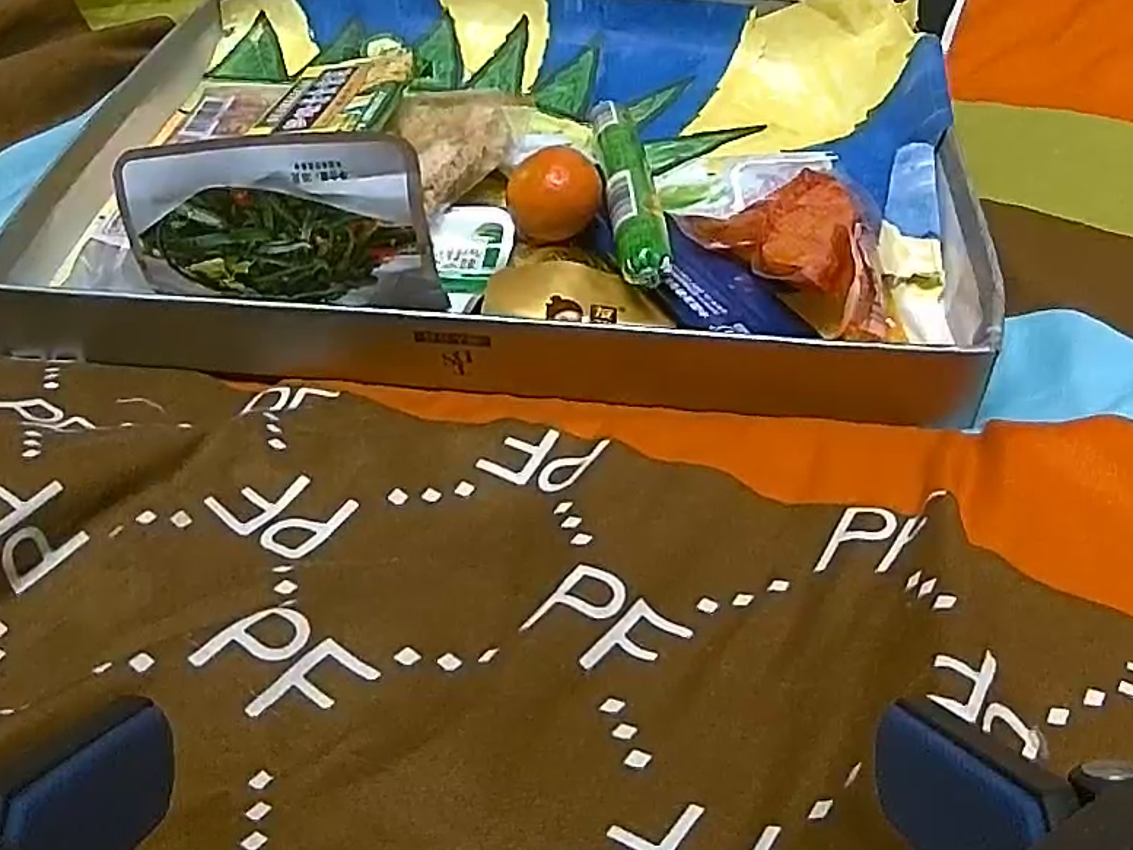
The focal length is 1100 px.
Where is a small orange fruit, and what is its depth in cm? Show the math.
Pixel: (556, 193)
Endpoints: (537, 151), (573, 240)
Span in the image = sqrt((573 - 537)**2 + (240 - 151)**2) = 96 px
True span ~ 3.4 cm
Distance = focal length * true span / span in the image = 1100 * 3.4 / 96 = 39.0 cm
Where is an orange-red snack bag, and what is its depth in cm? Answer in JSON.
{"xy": [804, 234], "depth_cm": 35.7}
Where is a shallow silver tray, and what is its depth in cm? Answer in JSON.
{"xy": [512, 360], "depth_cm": 33.3}
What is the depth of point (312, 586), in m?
0.258
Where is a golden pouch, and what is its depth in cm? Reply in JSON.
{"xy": [579, 302], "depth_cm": 35.4}
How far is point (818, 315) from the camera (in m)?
0.362
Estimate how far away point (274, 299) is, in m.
0.333
